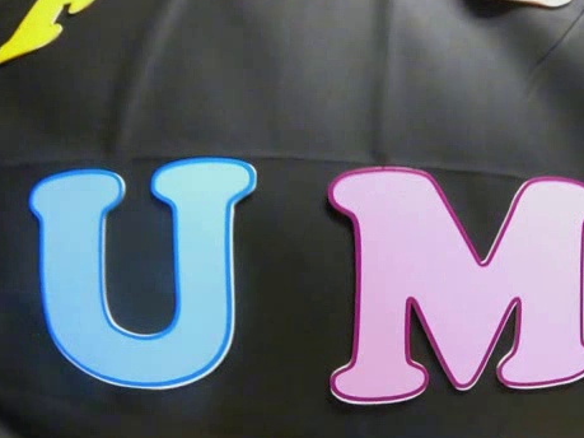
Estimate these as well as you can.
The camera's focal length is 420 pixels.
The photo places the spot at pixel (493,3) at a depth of 48cm.
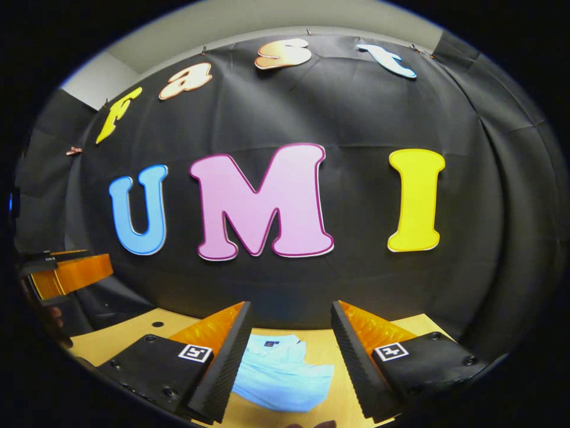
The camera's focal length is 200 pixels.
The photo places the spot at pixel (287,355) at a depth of 37cm.
